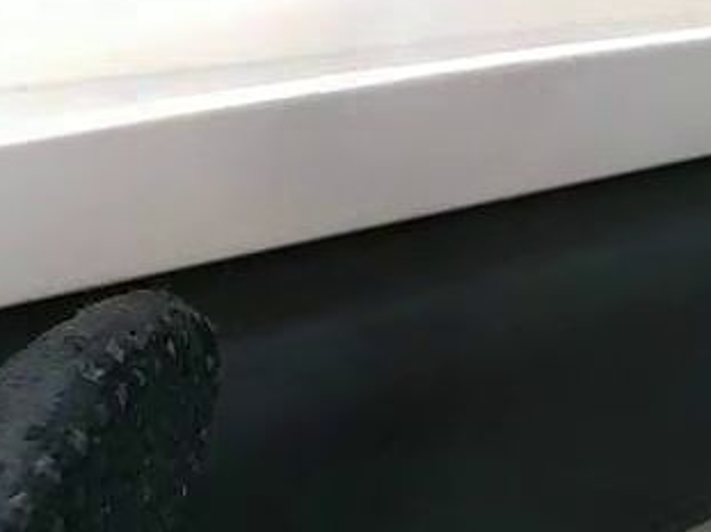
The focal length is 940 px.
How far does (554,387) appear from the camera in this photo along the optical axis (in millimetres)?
180

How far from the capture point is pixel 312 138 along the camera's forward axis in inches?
5.29

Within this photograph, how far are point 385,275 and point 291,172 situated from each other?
0.087ft

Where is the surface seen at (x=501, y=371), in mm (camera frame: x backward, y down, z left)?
(-171, 19, -27)

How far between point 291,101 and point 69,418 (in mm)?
65

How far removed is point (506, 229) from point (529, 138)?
2.0 cm

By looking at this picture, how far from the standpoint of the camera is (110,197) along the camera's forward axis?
0.13 metres

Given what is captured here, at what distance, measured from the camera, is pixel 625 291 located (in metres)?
0.18

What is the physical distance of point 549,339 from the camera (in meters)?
0.17

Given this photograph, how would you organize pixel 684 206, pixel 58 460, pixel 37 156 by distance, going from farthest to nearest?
pixel 684 206 > pixel 37 156 > pixel 58 460

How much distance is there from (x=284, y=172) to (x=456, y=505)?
0.247ft

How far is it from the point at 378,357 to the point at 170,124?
0.05 meters

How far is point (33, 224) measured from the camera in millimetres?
125

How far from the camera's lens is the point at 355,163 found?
0.467 ft

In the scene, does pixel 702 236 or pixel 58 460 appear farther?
pixel 702 236

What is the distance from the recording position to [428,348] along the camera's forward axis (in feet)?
0.53

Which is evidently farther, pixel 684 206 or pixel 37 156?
pixel 684 206

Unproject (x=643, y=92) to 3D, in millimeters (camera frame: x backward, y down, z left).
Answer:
(-158, -30, -50)

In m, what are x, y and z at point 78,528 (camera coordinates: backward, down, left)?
(-0.070, 0.019, 0.020)

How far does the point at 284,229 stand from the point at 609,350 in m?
0.07

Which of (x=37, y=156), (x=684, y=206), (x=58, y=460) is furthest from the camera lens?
(x=684, y=206)

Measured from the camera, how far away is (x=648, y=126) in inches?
6.50
